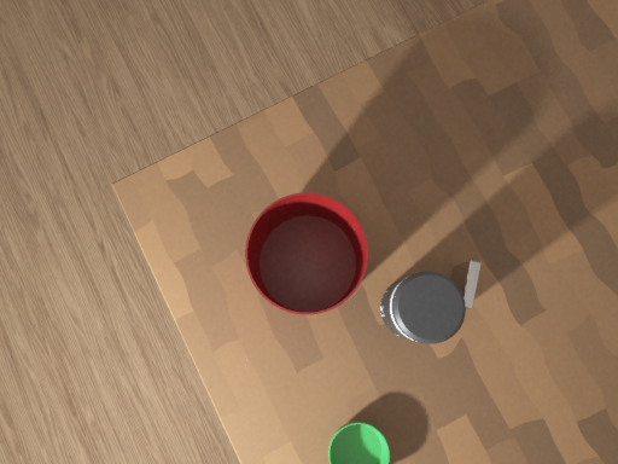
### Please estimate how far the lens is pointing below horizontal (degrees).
80°

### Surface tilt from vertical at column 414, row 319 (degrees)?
90°

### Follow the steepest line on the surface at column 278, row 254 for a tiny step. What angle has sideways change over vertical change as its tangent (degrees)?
90°

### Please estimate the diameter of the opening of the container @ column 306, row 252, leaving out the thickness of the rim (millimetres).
123 millimeters

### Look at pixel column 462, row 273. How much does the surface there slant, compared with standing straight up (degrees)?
1°

